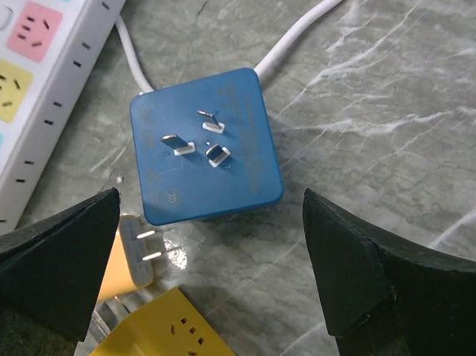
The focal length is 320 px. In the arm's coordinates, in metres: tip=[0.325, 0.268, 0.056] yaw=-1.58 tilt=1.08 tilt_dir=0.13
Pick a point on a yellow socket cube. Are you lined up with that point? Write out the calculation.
Yellow socket cube: pixel (173, 327)
Where the gripper would land if it went straight down: (208, 198)
Error right in the image ≈ -0.019 m
Error up in the image ≈ -0.060 m
Image right, in the arm's axes = (cos(yaw), sin(yaw)) = (cos(-1.58), sin(-1.58)) = (-0.009, -1.000)
Image up, in the arm's axes = (-sin(yaw), cos(yaw)) = (1.000, -0.009)
Move = error right × image right + error up × image up = -0.019 × (-0.009, -1.000) + (-0.060) × (1.000, -0.009) = (-0.060, 0.020) m
Target = tip + move = (0.325, 0.268) + (-0.060, 0.020) = (0.265, 0.288) m
Distance to move = √((-0.060)² + 0.020²) = 0.063 m
Lined up (within 0.02 m)? 0.063 ≥ 0.02, so no
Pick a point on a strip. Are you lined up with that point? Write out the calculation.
Strip: pixel (26, 86)
Where the gripper would land if it went straight down: (208, 198)
Error right in the image ≈ -0.121 m
Error up in the image ≈ 0.071 m
Image right, in the arm's axes = (cos(yaw), sin(yaw)) = (cos(-1.58), sin(-1.58)) = (-0.009, -1.000)
Image up, in the arm's axes = (-sin(yaw), cos(yaw)) = (1.000, -0.009)
Move = error right × image right + error up × image up = -0.121 × (-0.009, -1.000) + 0.071 × (1.000, -0.009) = (0.072, 0.120) m
Target = tip + move = (0.325, 0.268) + (0.072, 0.120) = (0.397, 0.388) m
Distance to move = √(0.072² + 0.120²) = 0.140 m
Lined up (within 0.02 m)? 0.140 ≥ 0.02, so no
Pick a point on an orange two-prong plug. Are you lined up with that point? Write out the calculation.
Orange two-prong plug: pixel (127, 258)
Where the gripper would land if it went straight down: (208, 198)
Error right in the image ≈ -0.051 m
Error up in the image ≈ -0.030 m
Image right, in the arm's axes = (cos(yaw), sin(yaw)) = (cos(-1.58), sin(-1.58)) = (-0.009, -1.000)
Image up, in the arm's axes = (-sin(yaw), cos(yaw)) = (1.000, -0.009)
Move = error right × image right + error up × image up = -0.051 × (-0.009, -1.000) + (-0.030) × (1.000, -0.009) = (-0.030, 0.051) m
Target = tip + move = (0.325, 0.268) + (-0.030, 0.051) = (0.295, 0.319) m
Distance to move = √((-0.030)² + 0.051²) = 0.059 m
Lined up (within 0.02 m)? 0.059 ≥ 0.02, so no
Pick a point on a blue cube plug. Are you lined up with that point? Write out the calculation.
Blue cube plug: pixel (205, 148)
Where the gripper would land if it went straight down: (208, 198)
Error right in the image ≈ 0.004 m
Error up in the image ≈ 0.020 m
Image right, in the arm's axes = (cos(yaw), sin(yaw)) = (cos(-1.58), sin(-1.58)) = (-0.009, -1.000)
Image up, in the arm's axes = (-sin(yaw), cos(yaw)) = (1.000, -0.009)
Move = error right × image right + error up × image up = 0.004 × (-0.009, -1.000) + 0.020 × (1.000, -0.009) = (0.020, -0.004) m
Target = tip + move = (0.325, 0.268) + (0.020, -0.004) = (0.345, 0.264) m
Distance to move = √(0.020² + (-0.004)²) = 0.02040 m
Lined up (within 0.02 m)? 0.02040 ≥ 0.02, so no
